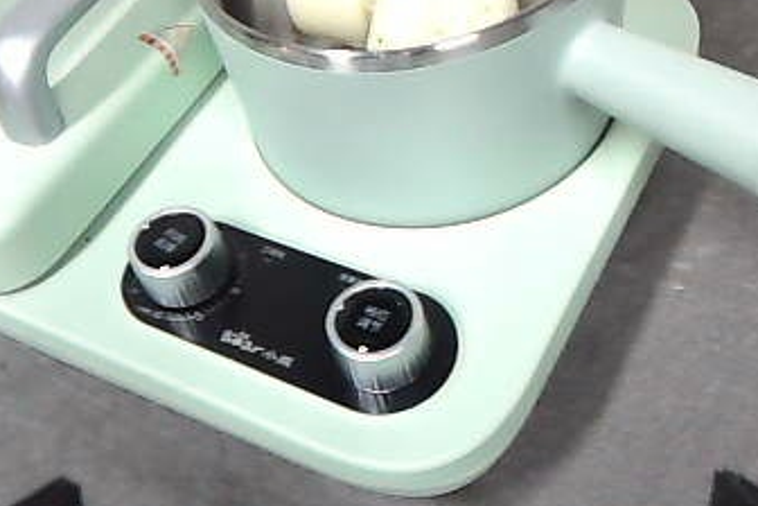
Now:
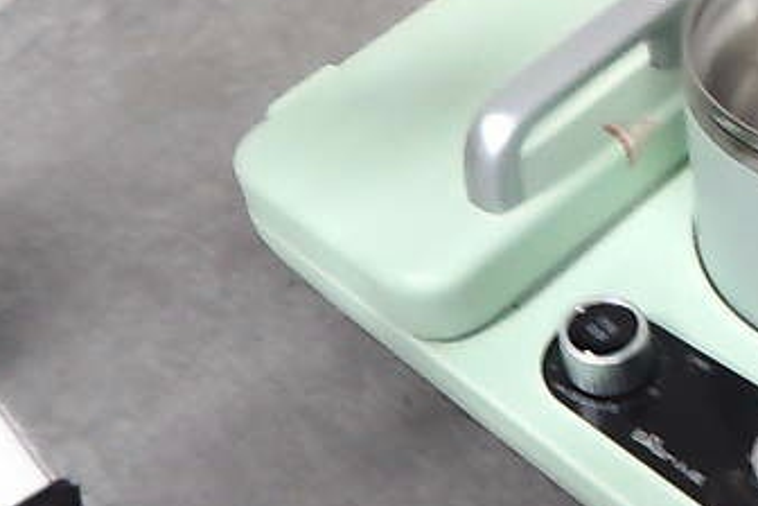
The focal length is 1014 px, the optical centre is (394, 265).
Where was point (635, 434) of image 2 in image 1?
[223, 336]
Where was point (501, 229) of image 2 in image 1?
[49, 161]
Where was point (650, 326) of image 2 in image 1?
[219, 226]
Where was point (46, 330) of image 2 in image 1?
out of view
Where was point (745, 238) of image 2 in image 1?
[284, 122]
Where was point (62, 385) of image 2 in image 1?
out of view
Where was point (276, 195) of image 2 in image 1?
out of view
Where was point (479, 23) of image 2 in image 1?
out of view
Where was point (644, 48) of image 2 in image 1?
out of view
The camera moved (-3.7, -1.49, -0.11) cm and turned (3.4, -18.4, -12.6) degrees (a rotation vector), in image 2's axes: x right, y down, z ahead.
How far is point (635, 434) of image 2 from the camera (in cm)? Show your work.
Match in image 1: (223, 336)
Lens distortion: small
Corrected for the turn = (223, 336) rotated by (-3.4, 18.4, 12.6) degrees = (531, 393)
Parallax in x = 531 - 635 = -104 px
Pixels from centre = 531 - 394 = 137 px
Depth = (focal length · move right - pixels from centre · move ahead) / parallax = (1014 · (-3.7) - 137 · (-0.11)) / (-104) = (-3751.8 - (-15.07)) / (-104) = -3736.73 / (-104) = 35.9 cm
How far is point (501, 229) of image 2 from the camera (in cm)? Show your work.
Match in image 1: (49, 161)
Lens distortion: small
Corrected for the turn = (49, 161) rotated by (-3.4, 18.4, 12.6) degrees = (408, 191)
Parallax in x = 408 - 501 = -93 px
Pixels from centre = 408 - 394 = 14 px
Depth = (focal length · move right - pixels from centre · move ahead) / parallax = (1014 · (-3.7) - 14 · (-0.11)) / (-93) = (-3751.8 - (-1.54)) / (-93) = -3750.26 / (-93) = 40.3 cm
